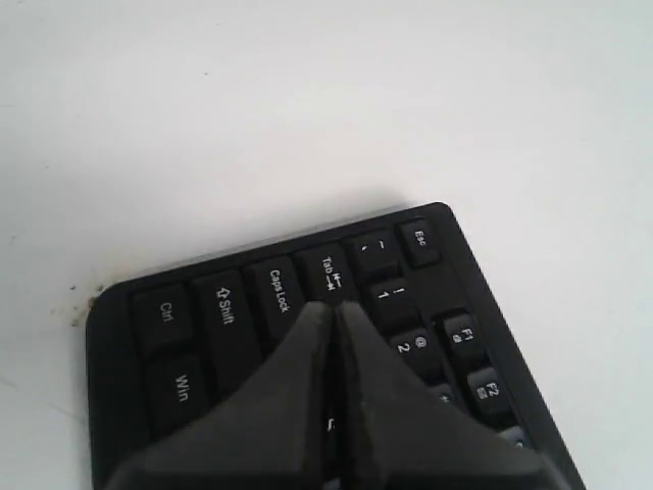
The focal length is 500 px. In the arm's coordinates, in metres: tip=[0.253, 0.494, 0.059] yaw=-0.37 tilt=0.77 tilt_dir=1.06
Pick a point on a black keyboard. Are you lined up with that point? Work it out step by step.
Black keyboard: pixel (180, 336)
Where the gripper would land if lowered straight down: (301, 390)
Gap right in the image: about -0.041 m
Gap up in the image: about 0.014 m
Image right, in the arm's axes = (cos(yaw), sin(yaw)) = (cos(-0.37), sin(-0.37)) = (0.932, -0.362)
Image up, in the arm's axes = (-sin(yaw), cos(yaw)) = (0.362, 0.932)
Move = gap right * image right + gap up * image up = -0.041 * (0.932, -0.362) + 0.014 * (0.362, 0.932) = (-0.033, 0.028) m
New position = tip + move = (0.253, 0.494) + (-0.033, 0.028) = (0.220, 0.522) m
Length of the move = sqrt((-0.033)^2 + 0.028^2) = 0.043 m
Lined up (within 0.02 m)? 0.043 >= 0.02, so no
